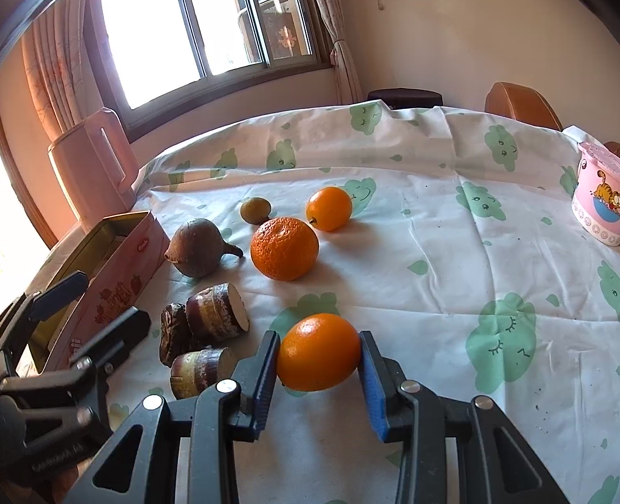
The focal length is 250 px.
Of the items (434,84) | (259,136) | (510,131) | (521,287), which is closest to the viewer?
(521,287)

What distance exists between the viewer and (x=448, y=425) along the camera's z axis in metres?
0.056

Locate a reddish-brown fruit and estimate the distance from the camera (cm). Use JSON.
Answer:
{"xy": [198, 248], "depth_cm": 17.5}

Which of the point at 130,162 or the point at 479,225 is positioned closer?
the point at 479,225

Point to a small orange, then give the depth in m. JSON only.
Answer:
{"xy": [319, 352], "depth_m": 0.096}

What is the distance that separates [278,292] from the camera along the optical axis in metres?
0.170

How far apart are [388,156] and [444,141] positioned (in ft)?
0.236

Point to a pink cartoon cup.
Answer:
[606, 195]

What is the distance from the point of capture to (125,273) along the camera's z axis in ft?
0.614

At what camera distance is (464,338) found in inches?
4.55

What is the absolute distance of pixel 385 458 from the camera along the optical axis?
8.2 cm

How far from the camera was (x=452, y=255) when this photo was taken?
0.521ft

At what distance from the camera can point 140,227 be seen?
0.204 meters

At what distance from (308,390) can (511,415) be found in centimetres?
10.7

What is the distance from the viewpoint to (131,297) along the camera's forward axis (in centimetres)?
19.3

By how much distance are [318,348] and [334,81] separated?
2.361 meters

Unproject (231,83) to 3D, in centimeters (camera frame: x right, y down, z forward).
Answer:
(-46.7, -100.7, 120.7)

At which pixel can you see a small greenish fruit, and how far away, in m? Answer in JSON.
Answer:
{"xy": [255, 210], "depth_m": 0.231}

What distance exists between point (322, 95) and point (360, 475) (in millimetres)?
2236

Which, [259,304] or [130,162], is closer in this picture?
[259,304]

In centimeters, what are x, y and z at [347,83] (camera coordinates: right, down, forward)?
(31.2, -146.6, 182.1)

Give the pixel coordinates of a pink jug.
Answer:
(90, 170)
